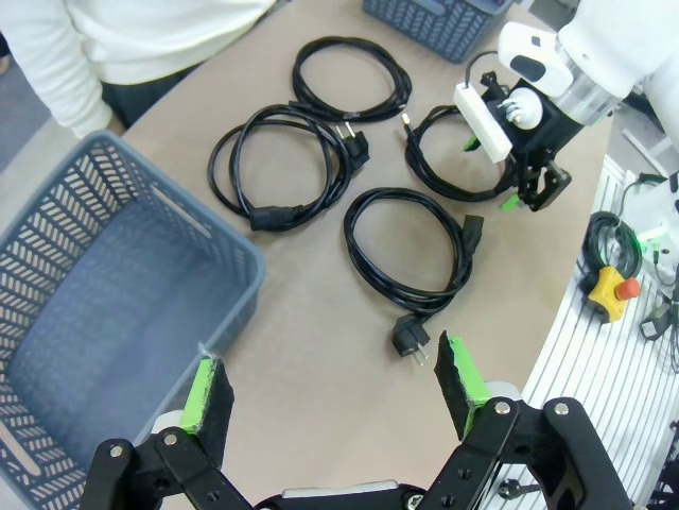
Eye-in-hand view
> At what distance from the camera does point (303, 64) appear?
roughly 50.7 centimetres
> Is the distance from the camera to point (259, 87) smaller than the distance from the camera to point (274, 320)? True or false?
false
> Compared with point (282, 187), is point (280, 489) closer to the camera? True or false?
true
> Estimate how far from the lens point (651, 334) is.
roughly 60.7 centimetres
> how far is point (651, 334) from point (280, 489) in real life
roughly 76.3 centimetres
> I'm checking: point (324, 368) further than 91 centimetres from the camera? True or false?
false
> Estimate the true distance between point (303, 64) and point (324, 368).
roughly 41.4 centimetres
